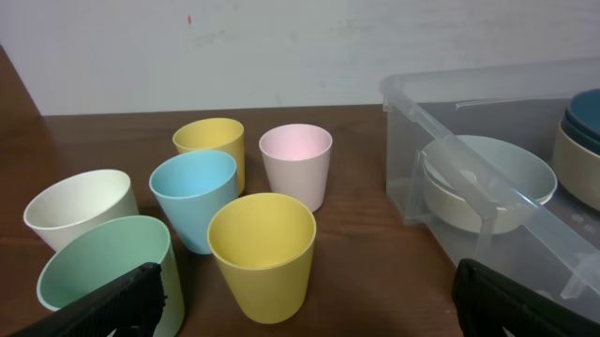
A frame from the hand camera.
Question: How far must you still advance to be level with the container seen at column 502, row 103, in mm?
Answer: Roughly 274 mm.

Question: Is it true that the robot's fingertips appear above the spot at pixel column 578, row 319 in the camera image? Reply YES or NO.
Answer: YES.

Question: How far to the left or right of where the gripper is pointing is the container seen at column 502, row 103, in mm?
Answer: Right by 230 mm.

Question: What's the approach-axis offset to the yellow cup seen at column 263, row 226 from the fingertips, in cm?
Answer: Roughly 13.5 cm.

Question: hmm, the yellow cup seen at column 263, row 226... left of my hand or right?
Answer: Left.

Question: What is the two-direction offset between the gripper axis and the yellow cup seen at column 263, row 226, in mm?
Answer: Left by 31 mm, down by 81 mm.

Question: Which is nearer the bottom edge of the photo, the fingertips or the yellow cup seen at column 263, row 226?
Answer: The fingertips.

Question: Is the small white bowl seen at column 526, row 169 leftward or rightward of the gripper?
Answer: Right.

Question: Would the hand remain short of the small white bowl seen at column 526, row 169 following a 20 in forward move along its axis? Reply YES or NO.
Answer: NO.

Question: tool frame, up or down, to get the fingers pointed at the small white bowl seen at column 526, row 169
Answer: Down.

